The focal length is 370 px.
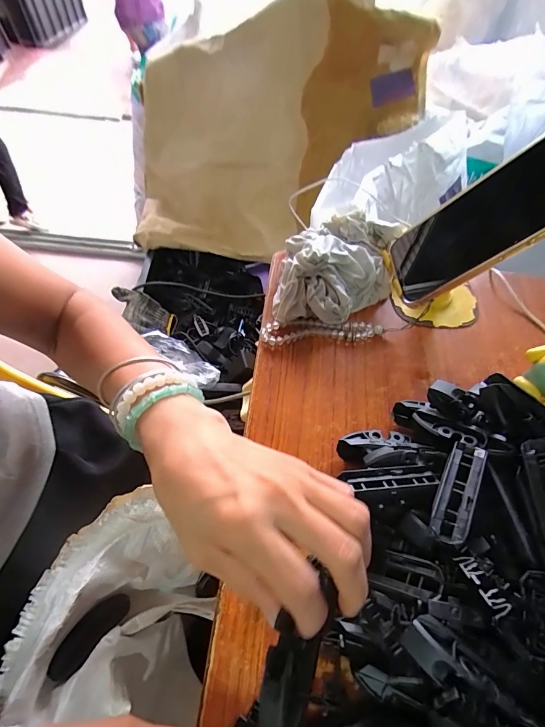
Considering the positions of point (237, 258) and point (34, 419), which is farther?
point (237, 258)

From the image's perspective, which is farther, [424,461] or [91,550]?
[91,550]

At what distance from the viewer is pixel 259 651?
0.686ft

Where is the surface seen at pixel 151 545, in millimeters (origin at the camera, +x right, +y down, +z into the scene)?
(-111, 171, 342)

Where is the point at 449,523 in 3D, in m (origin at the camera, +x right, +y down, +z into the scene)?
(0.105, 0.095, 0.207)

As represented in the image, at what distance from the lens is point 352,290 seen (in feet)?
1.208

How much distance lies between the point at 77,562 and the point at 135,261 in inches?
47.74

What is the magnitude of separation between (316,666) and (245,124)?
3.262 ft

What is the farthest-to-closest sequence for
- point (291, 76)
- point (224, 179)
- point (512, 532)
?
point (224, 179) → point (291, 76) → point (512, 532)

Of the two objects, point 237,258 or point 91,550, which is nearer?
point 91,550

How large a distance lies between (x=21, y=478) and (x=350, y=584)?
27.4 cm

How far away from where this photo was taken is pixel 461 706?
0.146 meters

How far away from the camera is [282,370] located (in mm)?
331

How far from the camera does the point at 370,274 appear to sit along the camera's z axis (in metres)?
0.368

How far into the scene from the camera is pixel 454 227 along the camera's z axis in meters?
0.318

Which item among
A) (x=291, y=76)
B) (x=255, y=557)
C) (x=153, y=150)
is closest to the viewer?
(x=255, y=557)

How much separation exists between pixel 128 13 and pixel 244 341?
215.6 centimetres

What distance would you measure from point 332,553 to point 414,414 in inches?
6.01

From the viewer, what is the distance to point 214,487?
0.177m

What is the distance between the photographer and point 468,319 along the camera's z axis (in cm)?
37.3

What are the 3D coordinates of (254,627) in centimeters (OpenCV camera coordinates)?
(-1.1, 16.2, 21.6)

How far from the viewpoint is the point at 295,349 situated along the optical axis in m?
0.345

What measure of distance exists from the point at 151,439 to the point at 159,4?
2565 millimetres
